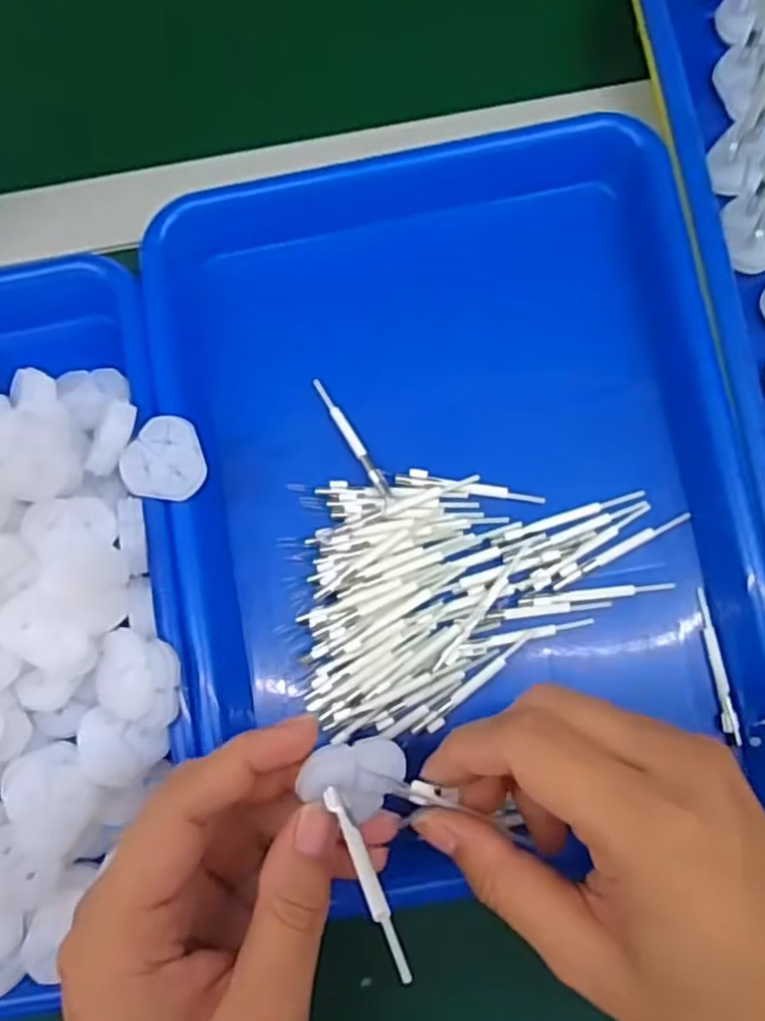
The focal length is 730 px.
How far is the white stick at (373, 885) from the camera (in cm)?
21.8
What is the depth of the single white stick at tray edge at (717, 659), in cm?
32.2
